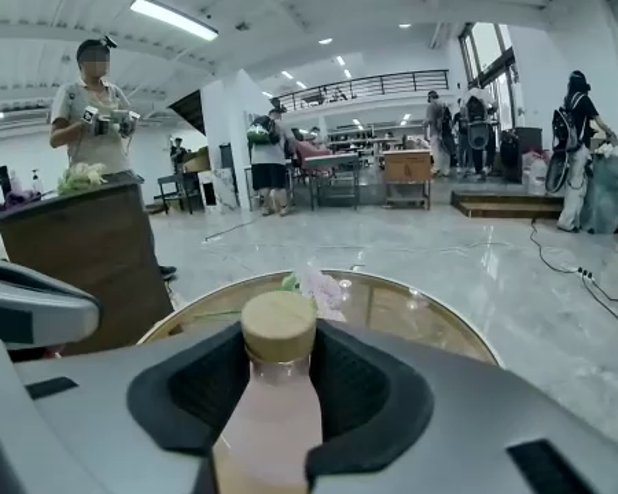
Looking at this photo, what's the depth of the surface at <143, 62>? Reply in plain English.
6.0 feet or so.
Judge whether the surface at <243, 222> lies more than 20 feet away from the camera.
no
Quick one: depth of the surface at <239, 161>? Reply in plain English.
Somewhere near 10.7 feet.
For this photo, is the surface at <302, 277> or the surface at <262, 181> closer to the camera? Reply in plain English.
The nearer one is the surface at <302, 277>.
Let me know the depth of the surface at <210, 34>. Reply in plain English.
Around 5.0 feet.
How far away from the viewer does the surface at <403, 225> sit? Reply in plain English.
It's 6.8 feet away.
